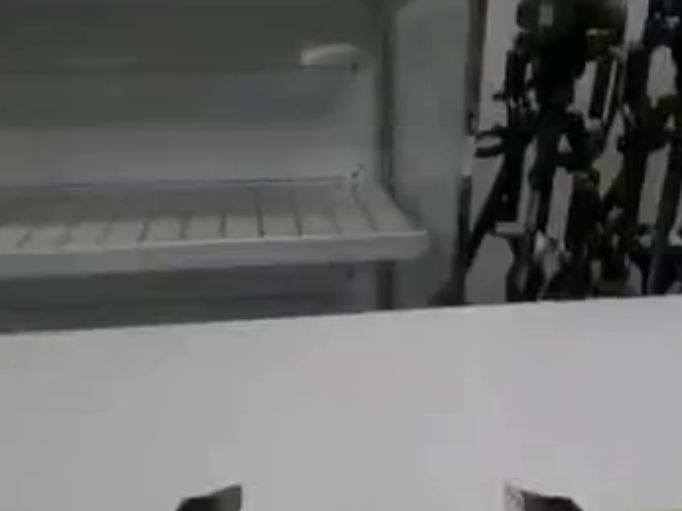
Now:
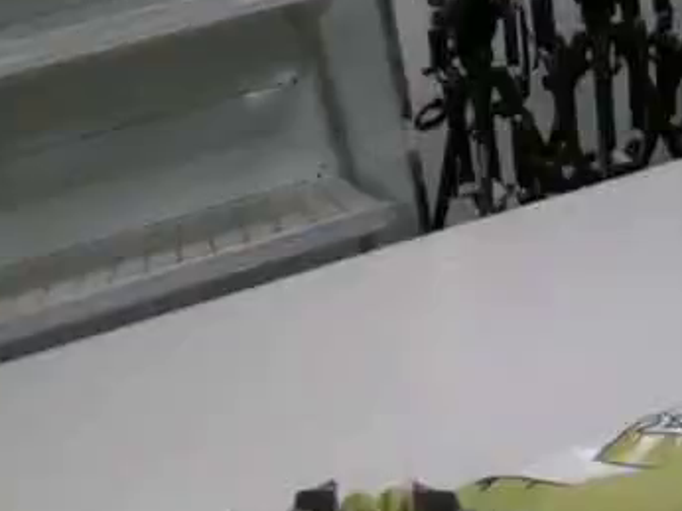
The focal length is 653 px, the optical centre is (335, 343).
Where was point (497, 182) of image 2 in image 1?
[541, 234]
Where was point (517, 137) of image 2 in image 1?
[577, 195]
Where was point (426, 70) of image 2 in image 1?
[497, 94]
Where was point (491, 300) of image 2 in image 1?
[532, 438]
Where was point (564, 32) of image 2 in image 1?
[652, 93]
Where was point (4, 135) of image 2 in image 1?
[29, 47]
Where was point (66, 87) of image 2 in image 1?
[107, 12]
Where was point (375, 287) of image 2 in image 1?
[393, 366]
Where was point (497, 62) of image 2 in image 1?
[575, 107]
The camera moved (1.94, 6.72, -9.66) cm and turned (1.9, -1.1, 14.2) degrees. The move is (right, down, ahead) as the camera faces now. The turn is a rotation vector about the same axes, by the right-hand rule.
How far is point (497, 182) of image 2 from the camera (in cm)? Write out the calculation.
Same point in image 1: (541, 234)
Lens distortion: small
With the camera's turn undone = (541, 234) rotated by (-1.9, 1.1, -14.2) degrees = (523, 207)
Shift in x = 523 - 497 = 26 px
Pixels from centre = 523 - 335 = 188 px
Depth = (focal length × move right - pixels from centre × move ahead) / shift = (653 × 1.94 - 188 × (-9.66)) / 26 = (1266.82 - (-1816.08)) / 26 = 3082.9 / 26 = 118.6 cm
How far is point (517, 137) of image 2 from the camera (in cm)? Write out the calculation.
Same point in image 1: (577, 195)
Lens distortion: small
With the camera's turn undone = (577, 195) rotated by (-1.9, 1.1, -14.2) degrees = (548, 160)
Shift in x = 548 - 517 = 31 px
Pixels from centre = 548 - 335 = 213 px
Depth = (focal length × move right - pixels from centre × move ahead) / shift = (653 × 1.94 - 213 × (-9.66)) / 31 = (1266.82 - (-2057.58)) / 31 = 3324.4 / 31 = 107.2 cm
